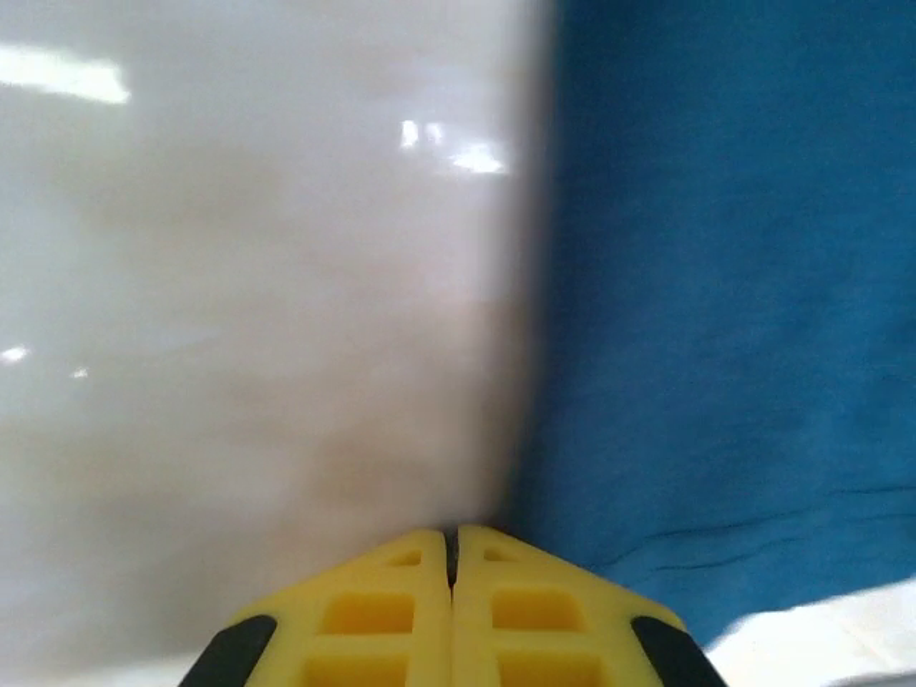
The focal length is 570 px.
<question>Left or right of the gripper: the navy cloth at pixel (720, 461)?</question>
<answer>right</answer>
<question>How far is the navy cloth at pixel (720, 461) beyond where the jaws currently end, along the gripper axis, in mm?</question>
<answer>about 8 millimetres</answer>
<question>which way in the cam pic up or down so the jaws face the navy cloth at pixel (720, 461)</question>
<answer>up</answer>
